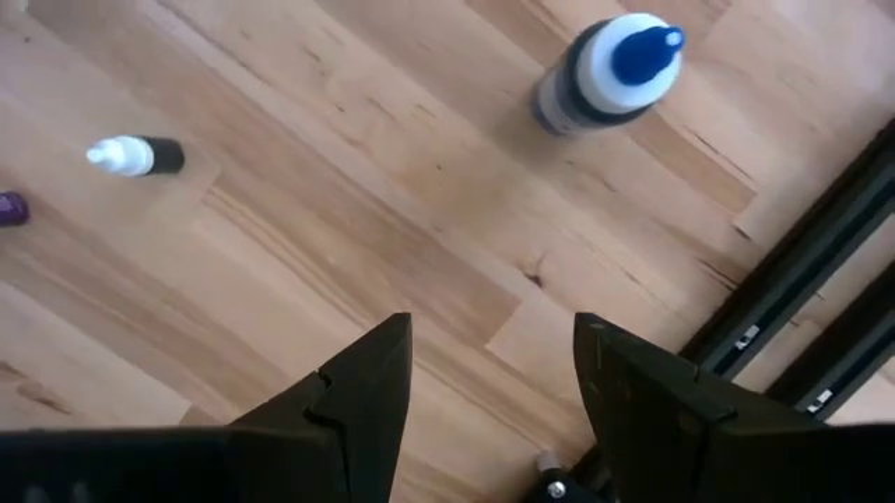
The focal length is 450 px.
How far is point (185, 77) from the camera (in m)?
0.227
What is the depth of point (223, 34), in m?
0.223
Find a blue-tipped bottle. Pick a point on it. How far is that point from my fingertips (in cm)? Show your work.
Where the fingertips would meet: pixel (496, 330), depth ≈ 10.9 cm
Blue-tipped bottle: pixel (613, 76), depth ≈ 13.4 cm
Forward = object depth - fingertip depth = 13.4 - 10.9 = 2.5 cm
Right of the fingertips ≈ 3.7 cm
Down from the fingertips ≈ -7.1 cm
Total distance = √(forward² + right² + down²) = √(2.5² + 3.7² + (-7.1)²) = 8.4 cm
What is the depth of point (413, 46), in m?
0.221
